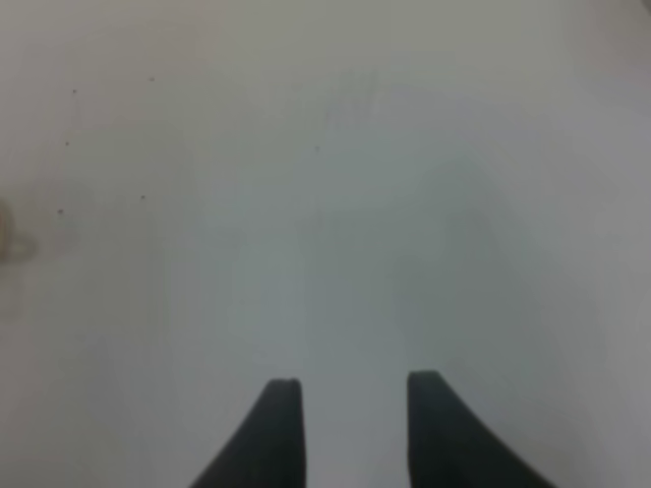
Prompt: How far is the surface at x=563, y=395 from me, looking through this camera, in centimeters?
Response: 33.4 cm

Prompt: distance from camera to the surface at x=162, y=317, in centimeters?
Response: 39.8 cm

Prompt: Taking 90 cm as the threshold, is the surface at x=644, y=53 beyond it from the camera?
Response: no

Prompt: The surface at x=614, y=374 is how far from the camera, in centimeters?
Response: 33.7 cm

